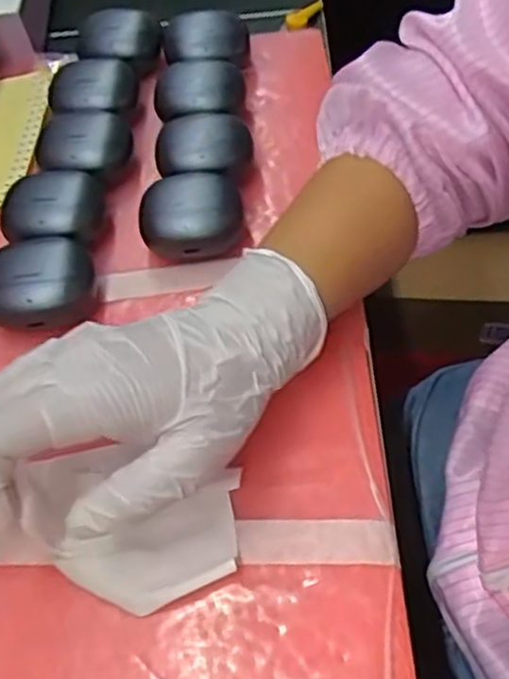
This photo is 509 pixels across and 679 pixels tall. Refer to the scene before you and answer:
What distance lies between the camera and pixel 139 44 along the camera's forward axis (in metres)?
0.494

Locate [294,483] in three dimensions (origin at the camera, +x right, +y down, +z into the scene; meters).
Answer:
(0.018, 0.065, 0.324)

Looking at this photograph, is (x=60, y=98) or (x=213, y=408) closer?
(x=213, y=408)

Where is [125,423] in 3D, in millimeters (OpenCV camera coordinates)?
(-47, 31, 270)

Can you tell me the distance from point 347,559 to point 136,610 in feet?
0.293

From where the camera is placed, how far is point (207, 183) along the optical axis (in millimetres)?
404

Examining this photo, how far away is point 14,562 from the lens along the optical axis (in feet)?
1.048

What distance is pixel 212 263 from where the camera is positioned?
0.403m

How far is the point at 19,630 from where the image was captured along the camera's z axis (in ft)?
0.993

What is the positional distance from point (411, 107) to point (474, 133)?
31 millimetres

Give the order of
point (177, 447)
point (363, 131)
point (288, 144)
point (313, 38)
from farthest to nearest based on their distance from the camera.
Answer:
point (313, 38) → point (288, 144) → point (363, 131) → point (177, 447)

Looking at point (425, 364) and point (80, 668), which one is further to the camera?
point (425, 364)

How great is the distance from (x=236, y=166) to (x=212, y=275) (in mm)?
74

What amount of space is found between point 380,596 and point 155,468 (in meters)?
0.108

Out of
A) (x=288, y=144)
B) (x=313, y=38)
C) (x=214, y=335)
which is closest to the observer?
(x=214, y=335)

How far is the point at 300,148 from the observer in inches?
17.71

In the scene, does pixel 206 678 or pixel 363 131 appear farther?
pixel 363 131

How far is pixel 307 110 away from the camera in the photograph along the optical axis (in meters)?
0.482

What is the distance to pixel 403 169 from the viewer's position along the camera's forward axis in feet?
1.102

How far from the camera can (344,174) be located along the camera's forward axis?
0.343 meters

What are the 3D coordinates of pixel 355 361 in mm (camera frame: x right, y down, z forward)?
(51, 11, 359)

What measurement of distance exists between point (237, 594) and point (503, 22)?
0.276 meters

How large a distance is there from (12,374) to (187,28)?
303 millimetres
